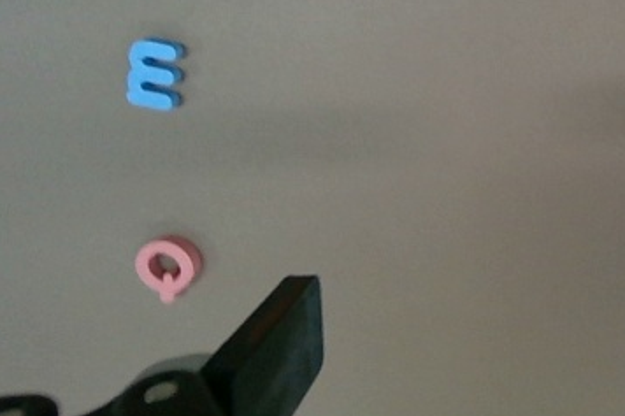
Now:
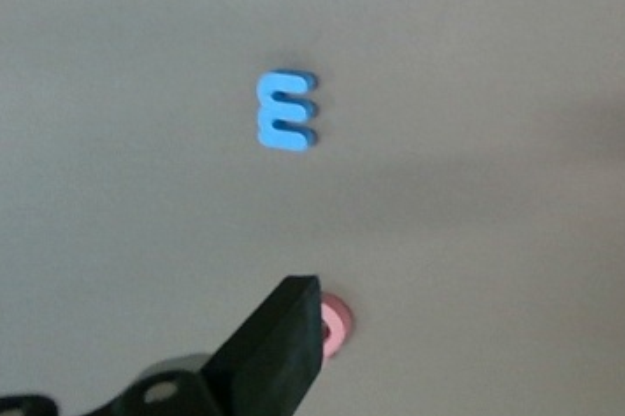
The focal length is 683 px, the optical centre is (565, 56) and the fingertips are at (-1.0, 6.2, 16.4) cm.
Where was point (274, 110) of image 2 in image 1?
[144, 73]
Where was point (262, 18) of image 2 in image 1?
out of view
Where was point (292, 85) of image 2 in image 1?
[162, 52]
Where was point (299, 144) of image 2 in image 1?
[165, 105]
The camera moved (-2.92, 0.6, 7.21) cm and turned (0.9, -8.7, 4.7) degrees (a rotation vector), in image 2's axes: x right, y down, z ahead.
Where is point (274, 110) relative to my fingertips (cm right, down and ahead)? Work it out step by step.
Same point in image 1: (144, 73)
Lens distortion: small
Without the rotation = (144, 73) rotated by (-0.9, 8.7, -4.7) degrees = (278, 110)
Parallax in x = 278 − 274 = 4 px, too small to triangulate
Depth by eye ≈ 31.2 cm
Right of the camera = (x − centre x) × depth ÷ focal length = (274 − 565) × 31.2 ÷ 683 = -13.3 cm
Down from the camera = (y − centre y) × depth ÷ focal length = (110 − 56) × 31.2 ÷ 683 = 2.5 cm
From the fingertips = (right, down, depth) − fingertips = (-13.3, 2.5, 31.2) − (-1.0, 6.2, 16.4) = (-12.3, -3.7, 14.8) cm
If I closed now, would that point be between the fingertips? no
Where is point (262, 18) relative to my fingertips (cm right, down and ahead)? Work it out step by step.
Same point in image 1: out of view, so can't triangulate
Depth by eye ≈ 31.0 cm
Right of the camera ≈ -13.9 cm
Down from the camera ≈ -1.8 cm
From the fingertips = (right, down, depth) − fingertips = (-13.9, -1.8, 31.0) − (-1.0, 6.2, 16.4) = (-12.9, -8.0, 14.6) cm
If I closed now, would that point be between the fingertips? no
